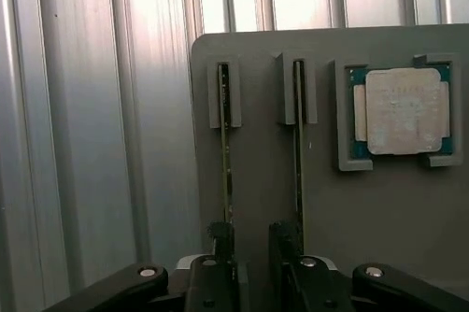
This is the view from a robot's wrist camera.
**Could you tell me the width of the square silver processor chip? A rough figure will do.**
4 cm

